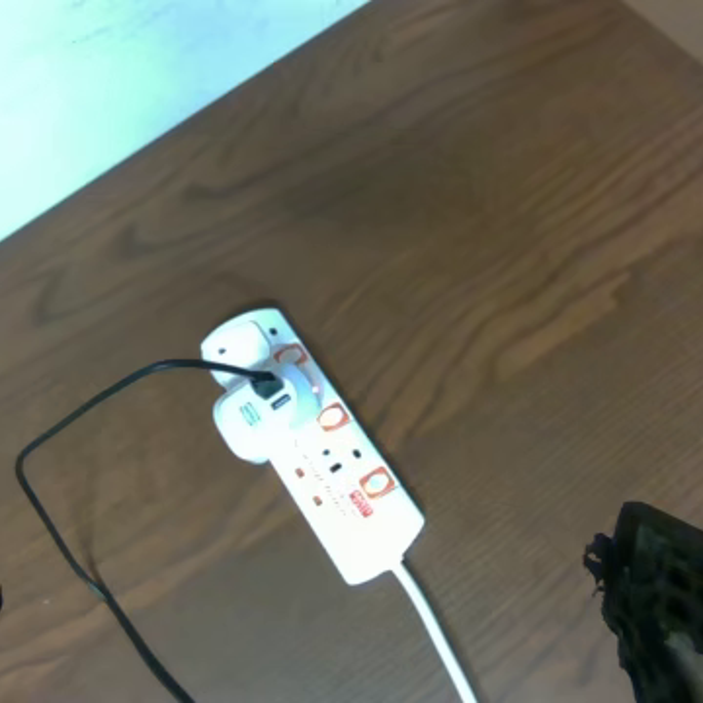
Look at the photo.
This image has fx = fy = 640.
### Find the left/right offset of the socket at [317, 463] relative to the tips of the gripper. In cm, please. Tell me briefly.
3.2 cm right, roughly.

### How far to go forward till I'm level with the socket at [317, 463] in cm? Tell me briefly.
29.0 cm from the fingertips.

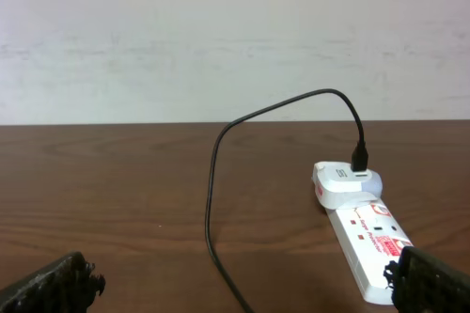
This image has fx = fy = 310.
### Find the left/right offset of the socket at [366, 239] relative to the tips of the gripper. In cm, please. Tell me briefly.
12.7 cm right, roughly.

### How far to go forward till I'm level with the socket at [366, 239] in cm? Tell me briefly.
17.2 cm from the fingertips.

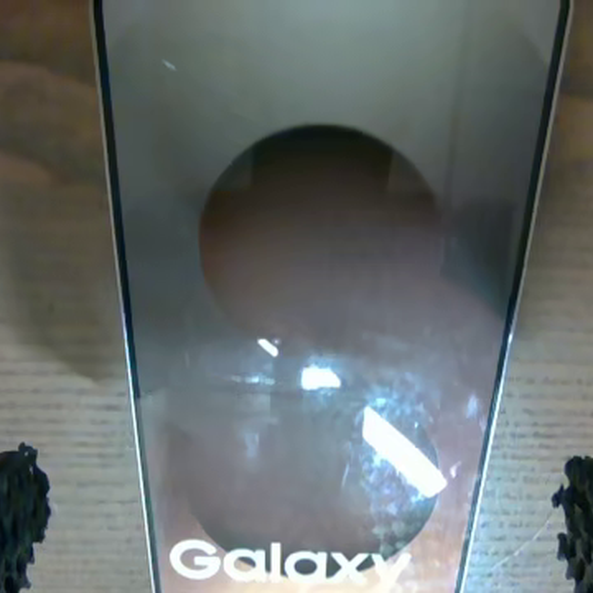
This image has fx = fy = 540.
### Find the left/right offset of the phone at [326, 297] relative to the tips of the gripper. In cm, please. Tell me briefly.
0.3 cm right, roughly.

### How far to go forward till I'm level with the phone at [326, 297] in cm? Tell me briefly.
2.2 cm from the fingertips.

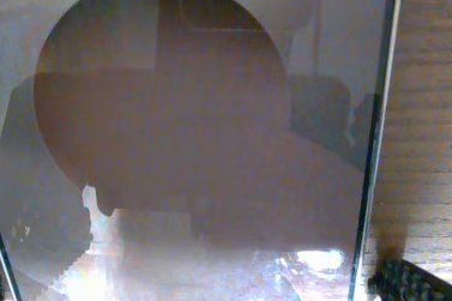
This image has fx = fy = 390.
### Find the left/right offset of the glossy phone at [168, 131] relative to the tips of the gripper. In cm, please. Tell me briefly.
0.4 cm left, roughly.

